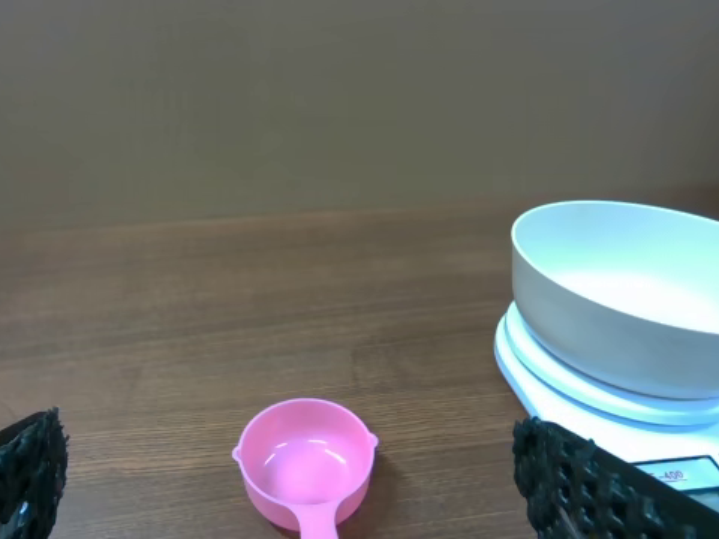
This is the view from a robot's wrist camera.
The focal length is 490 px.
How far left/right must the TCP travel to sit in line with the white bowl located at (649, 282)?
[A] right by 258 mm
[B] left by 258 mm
[A]
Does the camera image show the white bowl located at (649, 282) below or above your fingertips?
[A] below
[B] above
[B]
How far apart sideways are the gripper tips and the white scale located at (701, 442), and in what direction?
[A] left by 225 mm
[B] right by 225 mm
[B]
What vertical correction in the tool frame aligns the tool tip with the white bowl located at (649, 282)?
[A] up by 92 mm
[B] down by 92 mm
[B]
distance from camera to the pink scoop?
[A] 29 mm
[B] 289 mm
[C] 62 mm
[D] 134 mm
[B]
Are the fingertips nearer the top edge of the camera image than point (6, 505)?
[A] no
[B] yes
[B]
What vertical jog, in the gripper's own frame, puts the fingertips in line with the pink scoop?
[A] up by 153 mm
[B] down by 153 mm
[B]
